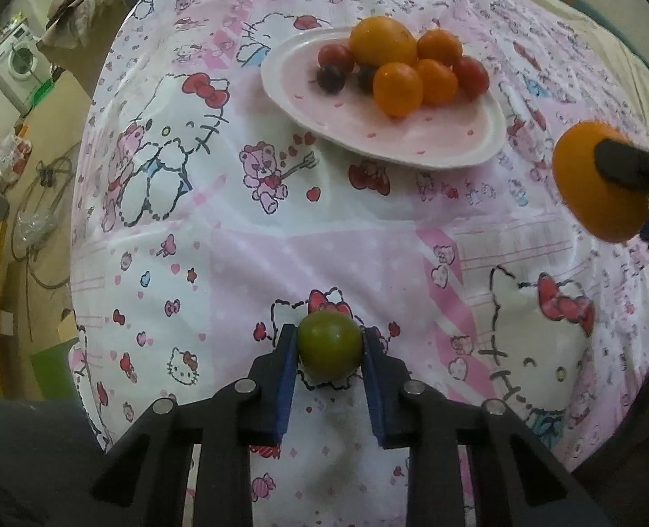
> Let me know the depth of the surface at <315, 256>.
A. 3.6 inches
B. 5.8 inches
B.
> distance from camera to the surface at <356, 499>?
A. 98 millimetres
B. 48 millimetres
A.
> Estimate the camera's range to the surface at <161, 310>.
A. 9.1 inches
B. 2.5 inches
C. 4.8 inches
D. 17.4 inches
C.
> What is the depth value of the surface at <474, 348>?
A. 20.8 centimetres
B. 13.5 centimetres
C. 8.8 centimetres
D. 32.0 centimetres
B.
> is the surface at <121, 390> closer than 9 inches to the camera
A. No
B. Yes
B.
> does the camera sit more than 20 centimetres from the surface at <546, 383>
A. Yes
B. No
B.
